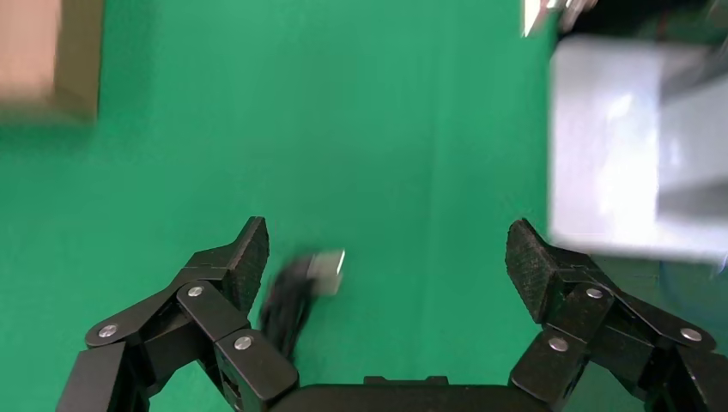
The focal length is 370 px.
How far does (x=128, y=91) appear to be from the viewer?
300 mm

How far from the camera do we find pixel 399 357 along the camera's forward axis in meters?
0.31

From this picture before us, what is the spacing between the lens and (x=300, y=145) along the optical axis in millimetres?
308

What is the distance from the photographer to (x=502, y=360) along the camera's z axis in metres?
0.31

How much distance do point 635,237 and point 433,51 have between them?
24.1 centimetres

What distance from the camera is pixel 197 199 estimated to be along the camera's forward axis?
0.30 meters

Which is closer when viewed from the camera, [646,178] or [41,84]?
[41,84]

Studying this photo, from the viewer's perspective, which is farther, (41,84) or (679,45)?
(679,45)

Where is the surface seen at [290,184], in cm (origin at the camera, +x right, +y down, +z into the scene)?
(-6.1, -2.2, 30.6)

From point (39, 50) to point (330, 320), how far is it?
28.1cm

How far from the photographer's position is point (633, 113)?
331 mm

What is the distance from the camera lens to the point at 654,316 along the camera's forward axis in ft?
0.33

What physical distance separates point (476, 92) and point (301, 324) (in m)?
0.24

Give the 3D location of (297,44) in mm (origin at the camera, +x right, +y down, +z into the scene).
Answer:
(-57, -140, 313)

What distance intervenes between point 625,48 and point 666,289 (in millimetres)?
219

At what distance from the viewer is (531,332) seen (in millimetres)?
316

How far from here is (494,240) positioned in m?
0.32

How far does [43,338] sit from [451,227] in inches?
13.18

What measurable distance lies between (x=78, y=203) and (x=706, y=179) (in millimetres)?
535

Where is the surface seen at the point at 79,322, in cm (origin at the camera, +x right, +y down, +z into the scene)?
(-22.4, 8.8, 29.0)
